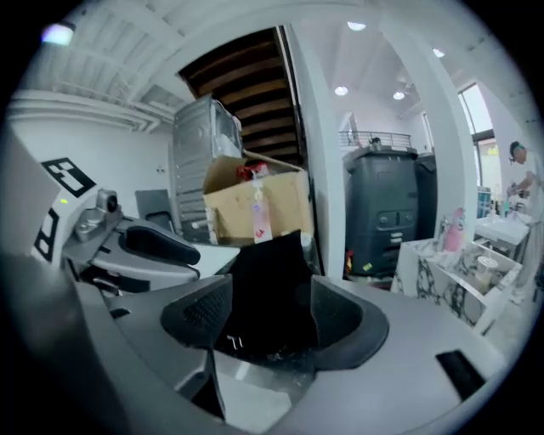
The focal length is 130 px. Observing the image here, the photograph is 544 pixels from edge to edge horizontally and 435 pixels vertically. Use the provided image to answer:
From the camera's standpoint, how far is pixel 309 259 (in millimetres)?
371

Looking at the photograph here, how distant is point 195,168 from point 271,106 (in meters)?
1.385

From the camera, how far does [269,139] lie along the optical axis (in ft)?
6.602

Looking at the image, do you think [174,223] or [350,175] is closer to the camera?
[350,175]

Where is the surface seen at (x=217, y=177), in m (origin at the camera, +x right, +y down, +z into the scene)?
(-0.333, -0.229, 0.732)

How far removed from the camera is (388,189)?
658mm

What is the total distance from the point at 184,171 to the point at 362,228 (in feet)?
4.865

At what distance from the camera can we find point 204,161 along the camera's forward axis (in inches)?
35.95

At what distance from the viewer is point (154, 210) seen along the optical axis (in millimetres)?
1745

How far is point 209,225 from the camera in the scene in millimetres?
622

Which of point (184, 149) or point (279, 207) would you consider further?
point (184, 149)

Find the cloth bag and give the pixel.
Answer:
(268, 290)

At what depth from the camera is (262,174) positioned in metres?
0.796

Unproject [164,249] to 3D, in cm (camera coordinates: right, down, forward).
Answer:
(-13.5, 4.3, 13.1)

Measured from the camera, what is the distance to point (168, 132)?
1969mm

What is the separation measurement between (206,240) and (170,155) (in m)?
2.708

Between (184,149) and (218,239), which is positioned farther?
(184,149)

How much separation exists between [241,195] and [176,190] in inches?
35.69
